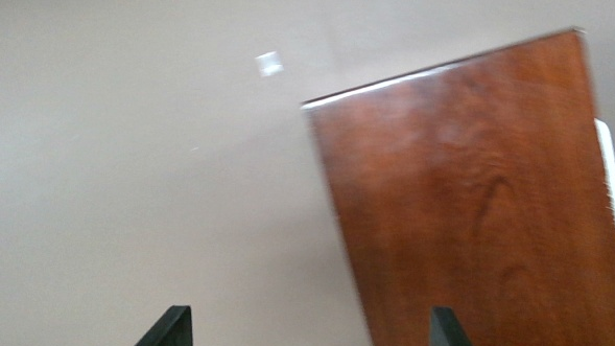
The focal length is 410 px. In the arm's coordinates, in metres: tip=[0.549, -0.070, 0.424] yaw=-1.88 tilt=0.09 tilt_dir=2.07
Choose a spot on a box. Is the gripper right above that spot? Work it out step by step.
Box: at (480, 211)
Going straight down, the gripper lands at: (340, 194)
Gap right in the picture: about 0.132 m
Gap up in the picture: about -0.018 m
Picture right, in the arm's axes = (cos(yaw), sin(yaw)) = (cos(-1.88), sin(-1.88)) = (-0.304, -0.953)
Picture up, in the arm's axes = (-sin(yaw), cos(yaw)) = (0.953, -0.304)
Move = gap right * picture right + gap up * picture up = 0.132 * (-0.304, -0.953) + (-0.018) * (0.953, -0.304) = (-0.057, -0.120) m
Target = tip + move = (0.549, -0.070) + (-0.057, -0.120) = (0.492, -0.190) m
Distance to move = sqrt((-0.057)^2 + (-0.120)^2) = 0.133 m
Lined up (within 0.02 m)? 0.133 >= 0.02, so no
